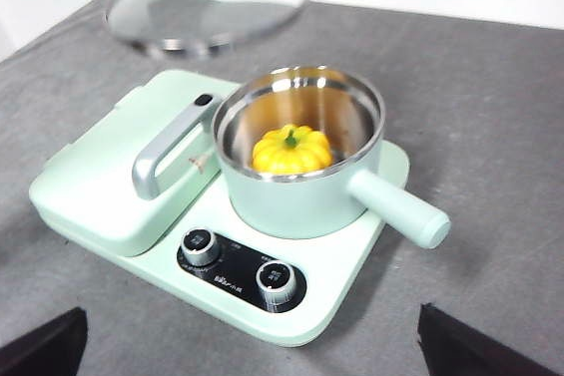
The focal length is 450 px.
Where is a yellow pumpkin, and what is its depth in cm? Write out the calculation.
Location: (289, 150)
Edge pixels: (254, 149), (329, 149)
Span in pixels = 329 - 254 = 75 px
True span ~ 7.4 cm
Depth = focal length * true span / span in pixels = 450 * 7.4 / 75 = 44.4 cm
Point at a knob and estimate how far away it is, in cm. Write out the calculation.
Location: (201, 249)
Edge pixels: (192, 229), (206, 264)
Span in pixels = sqrt((206 - 192)**2 + (264 - 229)**2) = 38 px
True span ~ 3.7 cm
Depth = focal length * true span / span in pixels = 450 * 3.7 / 38 = 43.8 cm
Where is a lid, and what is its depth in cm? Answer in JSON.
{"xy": [83, 194], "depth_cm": 46.1}
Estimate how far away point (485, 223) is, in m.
0.466
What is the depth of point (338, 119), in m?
0.432
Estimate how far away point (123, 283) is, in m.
0.493
